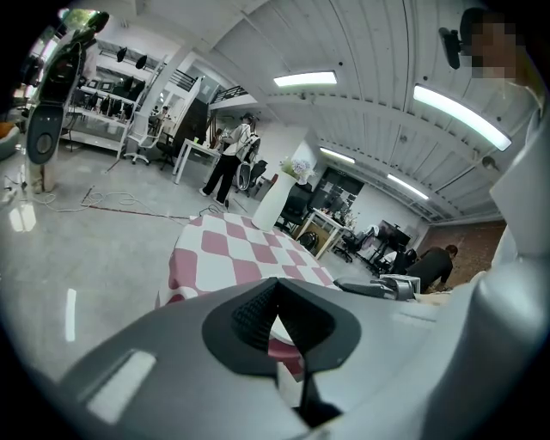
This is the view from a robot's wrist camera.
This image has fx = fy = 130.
farther from camera (the surface at (351, 114) vs the surface at (161, 238)) ... The surface at (351, 114)
the surface at (325, 206) / the surface at (383, 206) distance ... 10.6 ft
distant one of the surface at (383, 206), the surface at (325, 206) ... The surface at (383, 206)
range to the surface at (397, 220) ... 12.1 ft
distance camera to the surface at (180, 143) ... 7.0 ft
lens-to-surface at (181, 151) distance ... 6.6 ft
